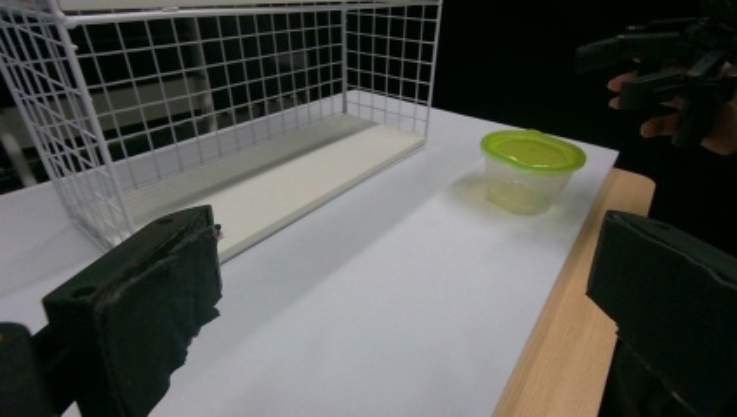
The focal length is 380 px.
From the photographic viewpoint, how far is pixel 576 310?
12.34 inches

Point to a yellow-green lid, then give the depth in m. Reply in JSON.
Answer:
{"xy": [532, 150], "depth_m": 0.402}

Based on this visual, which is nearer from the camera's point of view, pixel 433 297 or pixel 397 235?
pixel 433 297

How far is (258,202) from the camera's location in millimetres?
380

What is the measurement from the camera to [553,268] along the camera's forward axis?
1.084ft

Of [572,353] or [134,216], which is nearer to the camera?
[572,353]

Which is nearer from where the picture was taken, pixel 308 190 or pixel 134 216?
pixel 134 216

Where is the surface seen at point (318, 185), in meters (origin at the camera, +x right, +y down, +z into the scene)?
(-0.055, -0.026, 0.418)

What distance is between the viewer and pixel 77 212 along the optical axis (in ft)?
1.19

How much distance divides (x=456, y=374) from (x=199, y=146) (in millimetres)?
387

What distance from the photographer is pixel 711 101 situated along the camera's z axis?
0.33m

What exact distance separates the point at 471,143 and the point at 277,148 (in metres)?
0.29

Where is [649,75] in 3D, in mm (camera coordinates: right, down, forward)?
(242, -115, 323)

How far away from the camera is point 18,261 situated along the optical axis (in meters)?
0.31

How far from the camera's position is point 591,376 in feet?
0.86

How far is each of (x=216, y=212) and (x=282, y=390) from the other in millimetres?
197

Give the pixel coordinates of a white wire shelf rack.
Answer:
(209, 105)

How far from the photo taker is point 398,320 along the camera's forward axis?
0.899 ft

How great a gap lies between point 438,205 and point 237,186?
0.22 m
